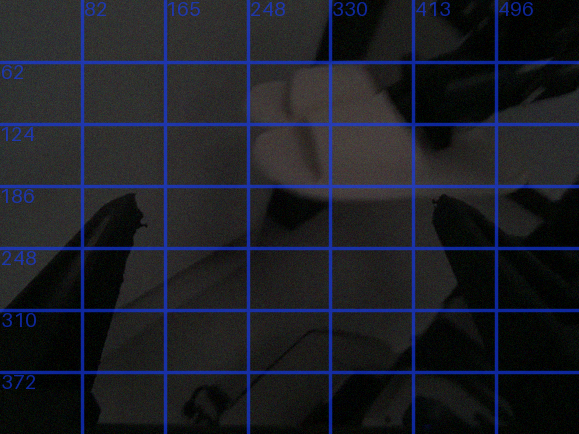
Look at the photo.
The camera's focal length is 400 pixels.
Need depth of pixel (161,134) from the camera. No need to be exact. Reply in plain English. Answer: Close to 39 centimeters.
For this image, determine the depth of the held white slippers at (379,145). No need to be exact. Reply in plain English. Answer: It's about 25 centimeters away.
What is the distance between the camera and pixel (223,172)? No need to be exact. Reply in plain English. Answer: Somewhere near 52 centimeters.
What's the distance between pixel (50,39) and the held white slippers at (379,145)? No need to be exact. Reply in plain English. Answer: That's roughly 23 centimeters.
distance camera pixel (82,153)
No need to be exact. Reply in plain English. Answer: Close to 33 centimeters.
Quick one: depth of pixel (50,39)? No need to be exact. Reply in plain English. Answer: It's 25 centimeters away.
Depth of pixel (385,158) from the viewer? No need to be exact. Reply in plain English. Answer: Roughly 24 centimeters.
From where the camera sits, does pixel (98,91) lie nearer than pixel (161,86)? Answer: yes
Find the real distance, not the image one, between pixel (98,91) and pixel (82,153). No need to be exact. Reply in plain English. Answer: Estimated: 6 centimeters.
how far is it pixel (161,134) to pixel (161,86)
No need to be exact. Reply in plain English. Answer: About 5 centimeters.
